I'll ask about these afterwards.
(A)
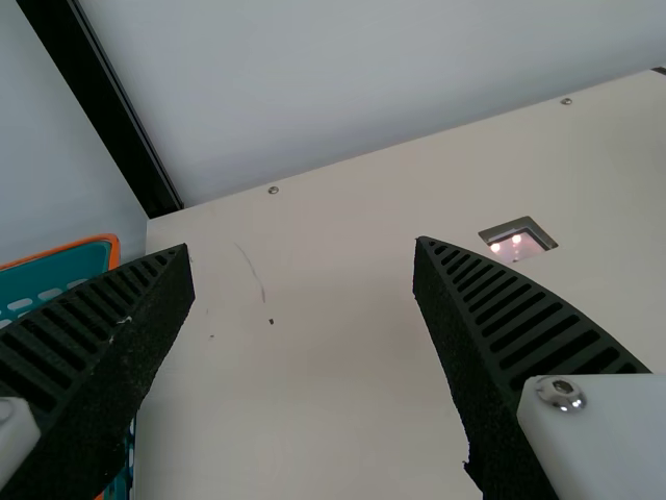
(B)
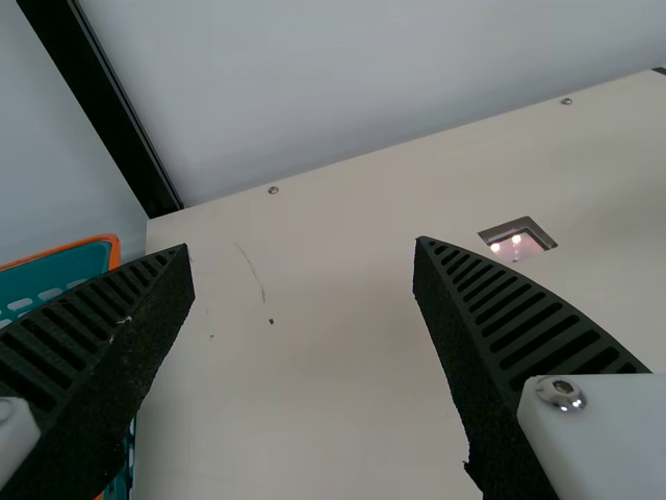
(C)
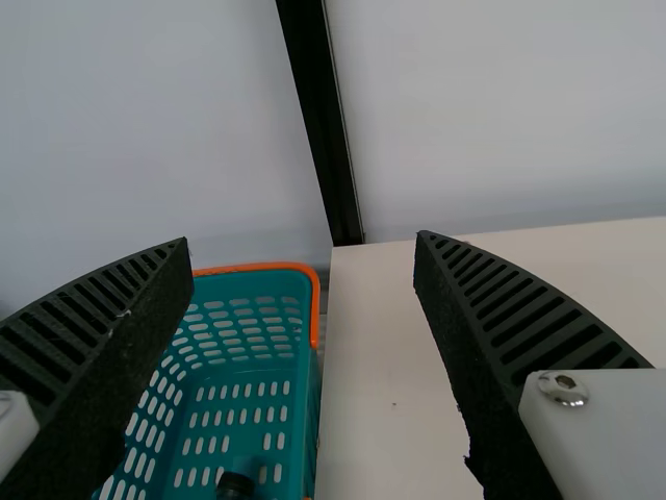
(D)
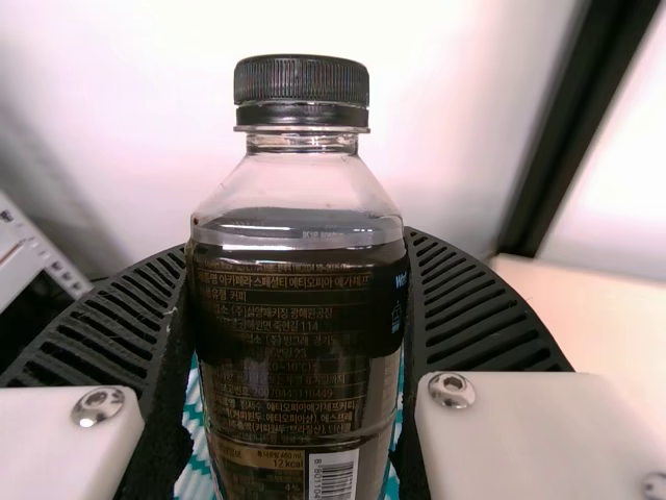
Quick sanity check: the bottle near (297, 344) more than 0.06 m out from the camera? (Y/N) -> Y
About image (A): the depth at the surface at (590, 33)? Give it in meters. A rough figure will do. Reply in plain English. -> Close to 0.57 m.
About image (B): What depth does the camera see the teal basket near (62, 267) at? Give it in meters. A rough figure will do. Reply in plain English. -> 0.44 m.
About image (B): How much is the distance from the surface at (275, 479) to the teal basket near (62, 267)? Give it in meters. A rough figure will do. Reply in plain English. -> About 0.33 m apart.
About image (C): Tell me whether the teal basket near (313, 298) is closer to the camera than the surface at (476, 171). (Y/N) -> Y
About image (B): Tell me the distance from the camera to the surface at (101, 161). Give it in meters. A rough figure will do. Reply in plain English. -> Its depth is about 0.50 m.
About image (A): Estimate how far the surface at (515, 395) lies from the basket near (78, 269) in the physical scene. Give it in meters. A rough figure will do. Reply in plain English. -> 0.48 m or so.
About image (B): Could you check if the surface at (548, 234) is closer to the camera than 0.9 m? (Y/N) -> Y
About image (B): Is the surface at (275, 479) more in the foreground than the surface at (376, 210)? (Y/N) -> Y
